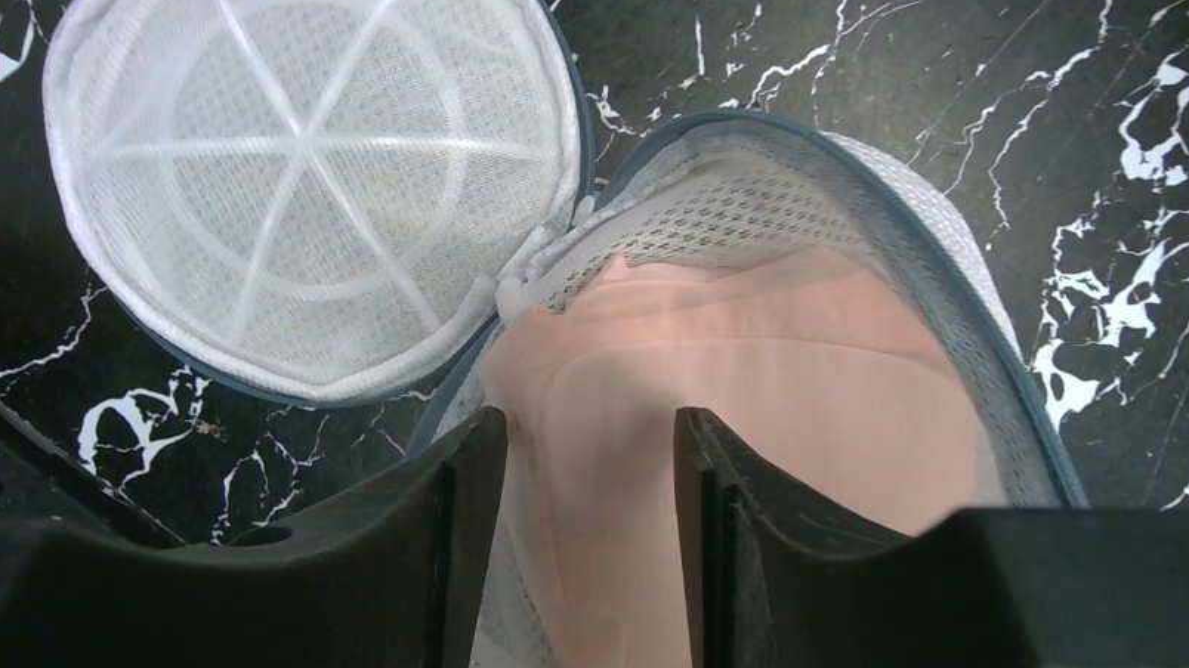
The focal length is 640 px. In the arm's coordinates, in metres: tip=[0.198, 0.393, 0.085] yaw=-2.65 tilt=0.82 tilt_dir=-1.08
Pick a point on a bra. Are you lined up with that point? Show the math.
Bra: pixel (794, 370)
Where the gripper would land, going straight down: (588, 418)
Error right in the image: about 0.051 m
Error up in the image: about 0.011 m
Image right, in the arm's axes = (cos(yaw), sin(yaw)) = (cos(-2.65), sin(-2.65)) = (-0.882, -0.472)
Image up, in the arm's axes = (-sin(yaw), cos(yaw)) = (0.472, -0.882)
Move = error right * image right + error up * image up = 0.051 * (-0.882, -0.472) + 0.011 * (0.472, -0.882) = (-0.040, -0.034) m
New position = tip + move = (0.198, 0.393) + (-0.040, -0.034) = (0.158, 0.359) m
Distance to move = sqrt((-0.040)^2 + (-0.034)^2) = 0.052 m
Lined up (within 0.02 m)? 0.052 >= 0.02, so no
